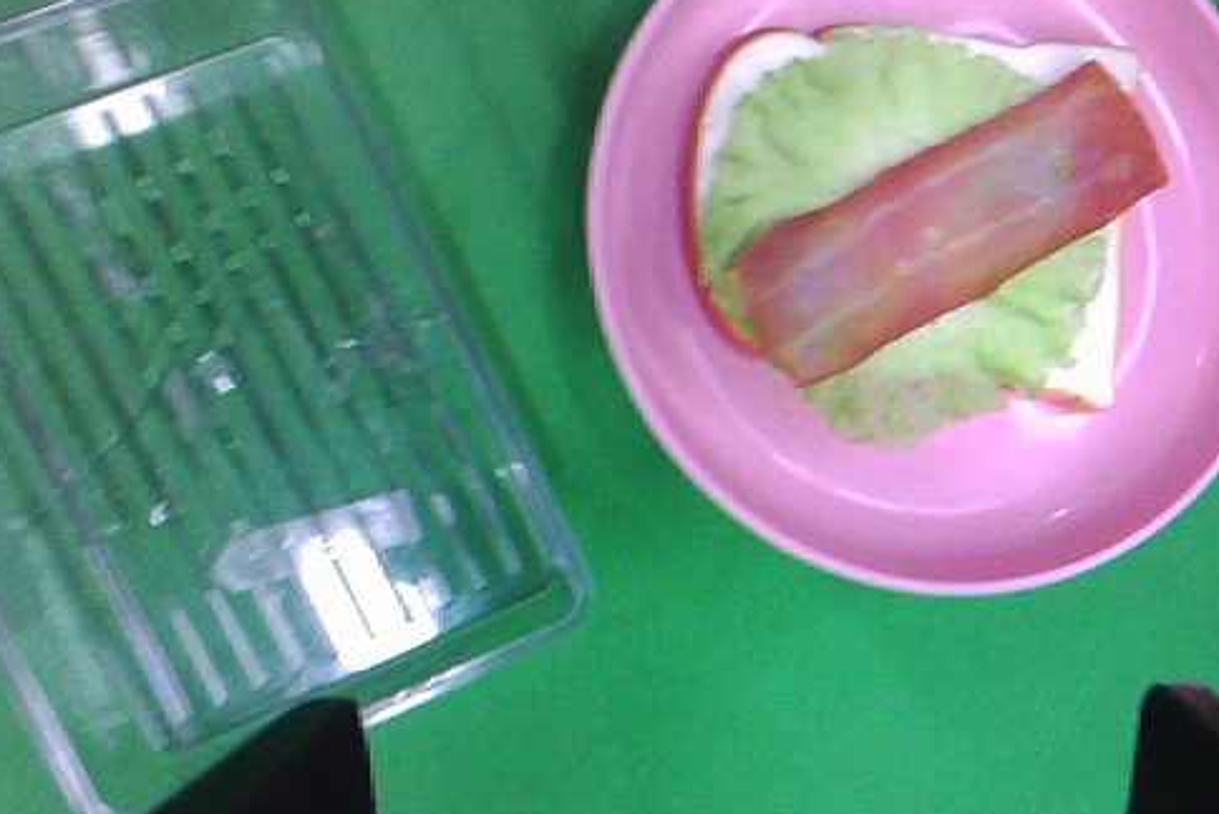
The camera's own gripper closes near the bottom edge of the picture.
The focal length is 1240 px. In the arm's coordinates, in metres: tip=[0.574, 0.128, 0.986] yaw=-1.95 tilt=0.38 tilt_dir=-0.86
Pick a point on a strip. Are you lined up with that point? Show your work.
Strip: pixel (839, 280)
Where the gripper would land: (574, 535)
Error right in the image ≈ 0.070 m
Error up in the image ≈ 0.075 m
Image right, in the arm's axes = (cos(yaw), sin(yaw)) = (cos(-1.95), sin(-1.95)) = (-0.370, -0.929)
Image up, in the arm's axes = (-sin(yaw), cos(yaw)) = (0.929, -0.370)
Move = error right * image right + error up * image up = 0.070 * (-0.370, -0.929) + 0.075 * (0.929, -0.370) = (0.044, -0.093) m
Goal = tip + move = (0.574, 0.128) + (0.044, -0.093) = (0.618, 0.035) m
Distance to move = sqrt(0.044^2 + (-0.093)^2) = 0.103 m
Lined up (within 0.02 m)? 0.103 >= 0.02, so no
